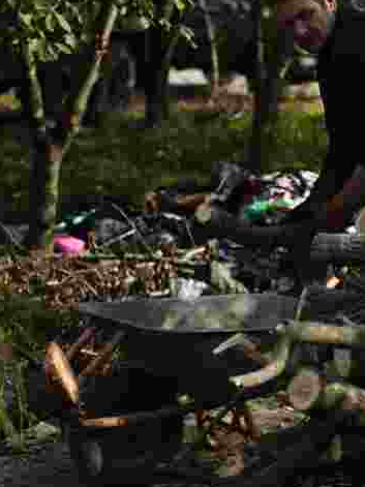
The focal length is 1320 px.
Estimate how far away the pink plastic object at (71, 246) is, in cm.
872.7
